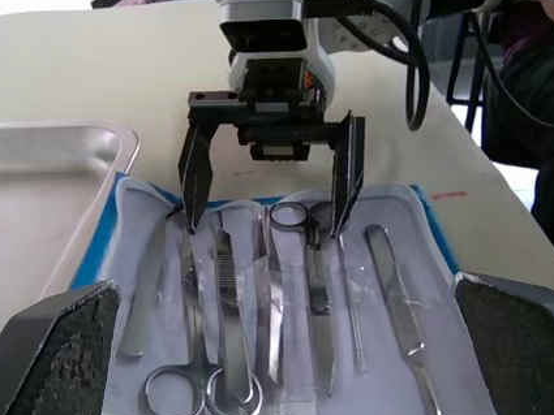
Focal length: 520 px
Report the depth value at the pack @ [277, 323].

22.2 cm

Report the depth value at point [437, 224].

27.6 cm

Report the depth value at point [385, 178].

32.2 cm

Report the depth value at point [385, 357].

20.5 cm

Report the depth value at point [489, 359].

9.0 cm

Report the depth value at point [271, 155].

32.2 cm

